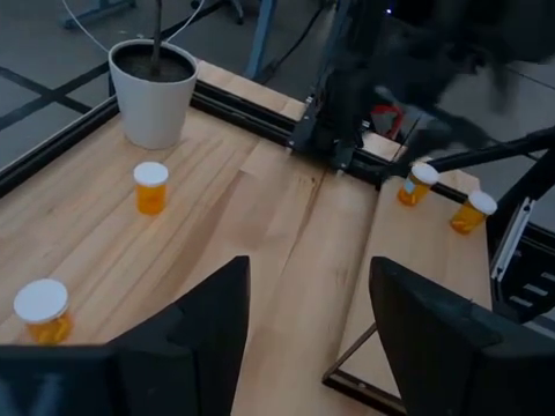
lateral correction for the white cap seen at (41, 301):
left
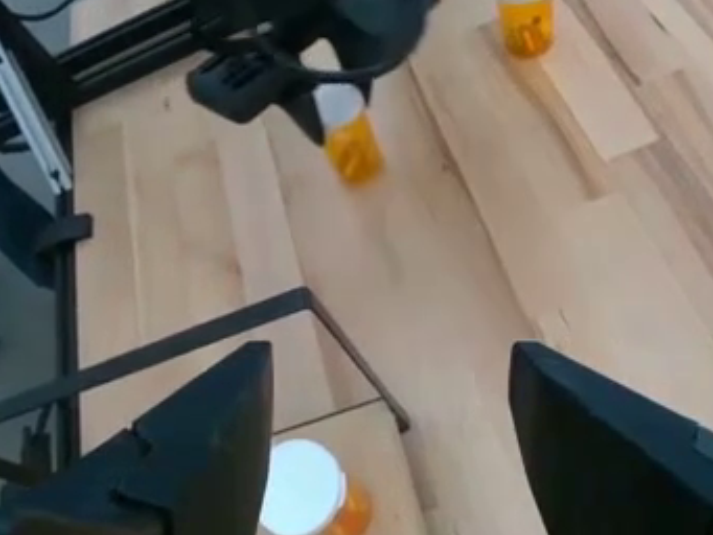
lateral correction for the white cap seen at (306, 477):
left
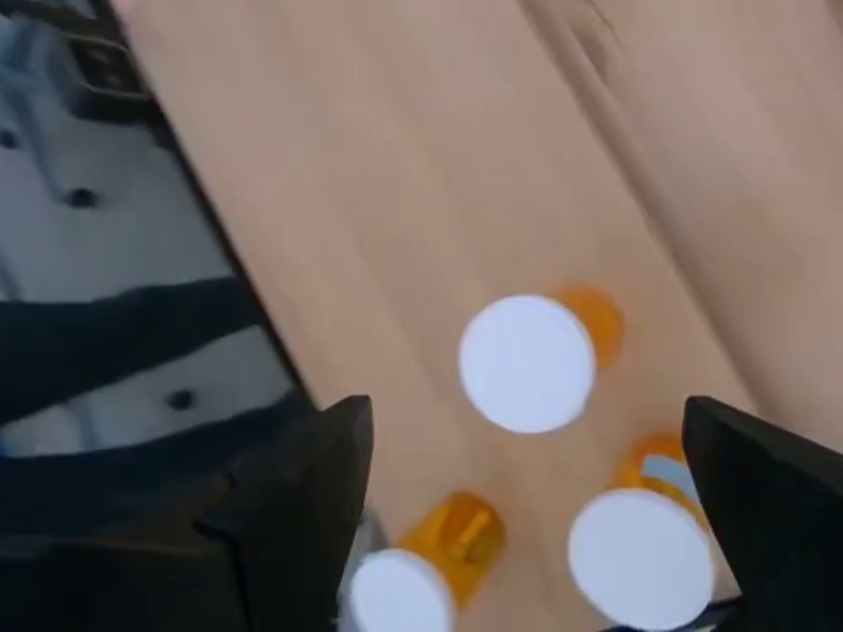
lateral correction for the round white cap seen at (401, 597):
left
